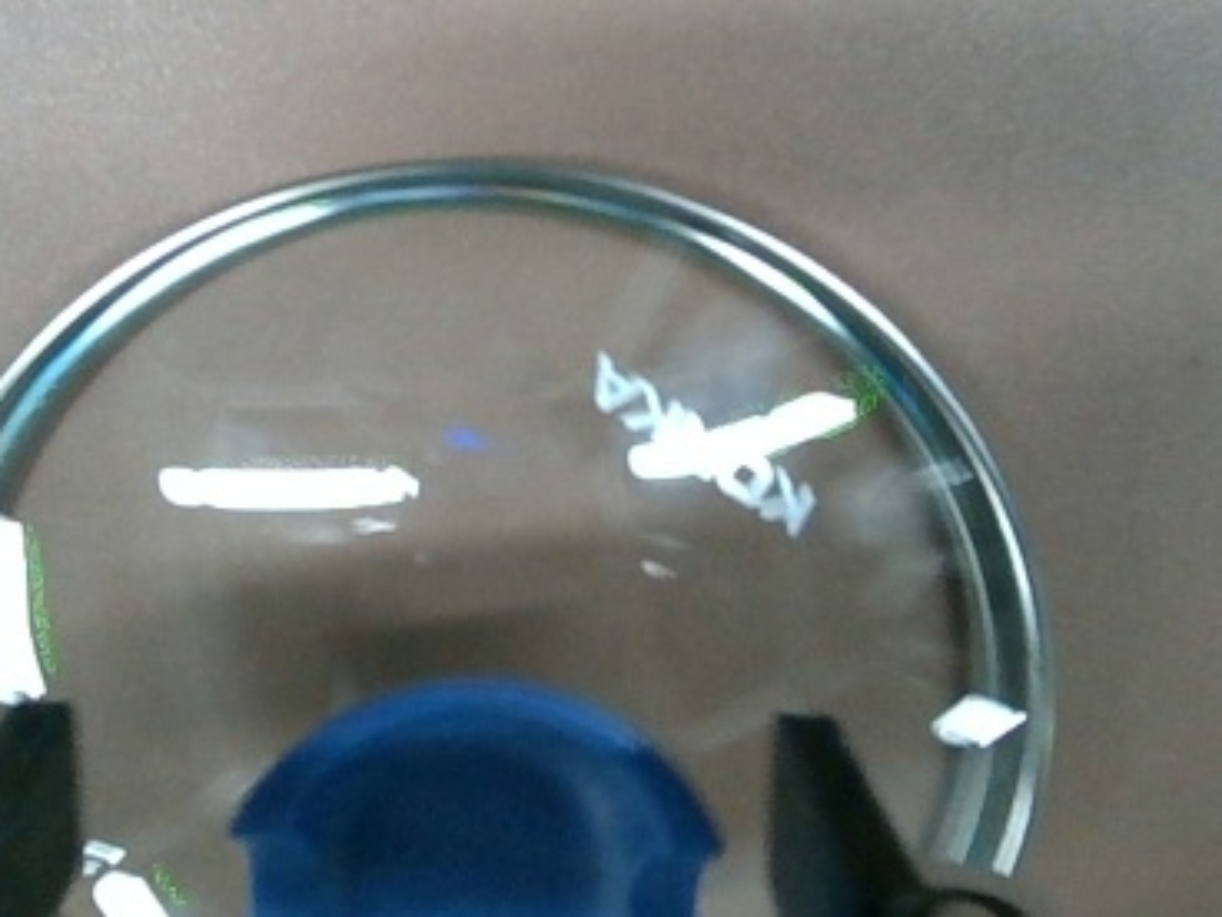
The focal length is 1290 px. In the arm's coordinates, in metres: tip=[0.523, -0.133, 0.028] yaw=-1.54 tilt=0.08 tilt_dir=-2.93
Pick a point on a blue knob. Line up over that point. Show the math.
Blue knob: at (476, 882)
Spot straight below the gripper: (424, 796)
Error right in the picture: about 0.007 m
Error up in the picture: about -0.003 m
Picture right, in the arm's axes = (cos(yaw), sin(yaw)) = (cos(-1.54), sin(-1.54)) = (0.031, -1.000)
Picture up, in the arm's axes = (-sin(yaw), cos(yaw)) = (1.000, 0.031)
Move = error right * picture right + error up * picture up = 0.007 * (0.031, -1.000) + (-0.003) * (1.000, 0.031) = (-0.003, -0.007) m
Target = tip + move = (0.523, -0.133) + (-0.003, -0.007) = (0.520, -0.140) m
Distance to move = sqrt((-0.003)^2 + (-0.007)^2) = 0.008 m
Lined up before moving (within 0.02 m)? 0.008 < 0.02, so yes
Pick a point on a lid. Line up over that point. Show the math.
Lid: at (499, 496)
Spot straight below the gripper: (424, 796)
Error right in the picture: about 0.011 m
Error up in the picture: about 0.029 m
Picture right, in the arm's axes = (cos(yaw), sin(yaw)) = (cos(-1.54), sin(-1.54)) = (0.031, -1.000)
Picture up, in the arm's axes = (-sin(yaw), cos(yaw)) = (1.000, 0.031)
Move = error right * picture right + error up * picture up = 0.011 * (0.031, -1.000) + 0.029 * (1.000, 0.031) = (0.029, -0.010) m
Target = tip + move = (0.523, -0.133) + (0.029, -0.010) = (0.552, -0.143) m
Distance to move = sqrt(0.029^2 + (-0.010)^2) = 0.031 m
Lined up before moving (within 0.02 m)? 0.031 >= 0.02, so no
